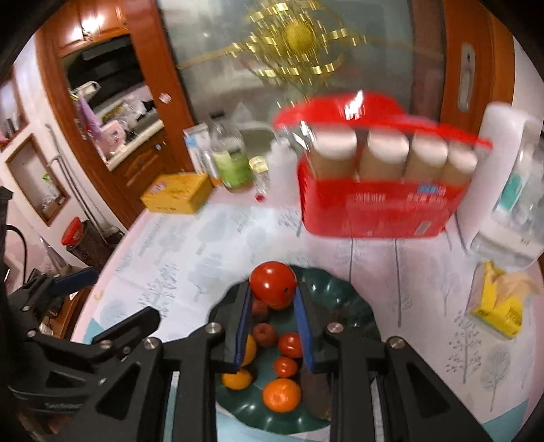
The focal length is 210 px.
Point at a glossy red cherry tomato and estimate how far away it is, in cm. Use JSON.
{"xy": [272, 281], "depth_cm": 11.2}
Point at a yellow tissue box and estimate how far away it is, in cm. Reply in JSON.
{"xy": [182, 192], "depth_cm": 44.6}
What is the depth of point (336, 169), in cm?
23.0
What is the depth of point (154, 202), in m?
0.469
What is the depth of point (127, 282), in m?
0.364
